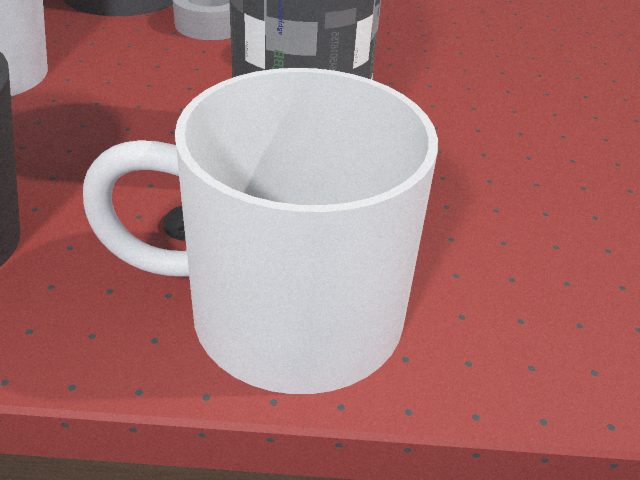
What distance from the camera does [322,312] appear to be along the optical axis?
0.221 m

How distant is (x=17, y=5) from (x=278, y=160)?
0.187 meters

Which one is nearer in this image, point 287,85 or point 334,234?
point 334,234

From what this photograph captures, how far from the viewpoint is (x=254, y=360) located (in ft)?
0.789

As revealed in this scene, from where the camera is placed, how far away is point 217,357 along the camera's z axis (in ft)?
0.832

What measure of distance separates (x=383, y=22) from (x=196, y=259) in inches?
12.52

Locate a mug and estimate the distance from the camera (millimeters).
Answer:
[286,261], 206 millimeters

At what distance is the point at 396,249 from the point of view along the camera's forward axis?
8.61 inches

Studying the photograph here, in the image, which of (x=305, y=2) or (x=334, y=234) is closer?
(x=334, y=234)

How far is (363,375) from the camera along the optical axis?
0.832ft

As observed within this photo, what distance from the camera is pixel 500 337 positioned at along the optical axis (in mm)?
274

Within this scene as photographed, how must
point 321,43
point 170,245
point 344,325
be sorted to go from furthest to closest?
point 170,245 > point 321,43 > point 344,325

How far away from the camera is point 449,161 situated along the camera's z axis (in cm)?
36.5

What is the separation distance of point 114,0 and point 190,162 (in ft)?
1.025

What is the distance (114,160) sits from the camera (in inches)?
9.11

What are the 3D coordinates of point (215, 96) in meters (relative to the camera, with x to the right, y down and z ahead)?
(-0.036, -0.050, 0.242)

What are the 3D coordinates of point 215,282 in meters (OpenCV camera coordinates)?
(-0.034, 0.014, 0.226)

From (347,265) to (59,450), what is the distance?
13.1 centimetres
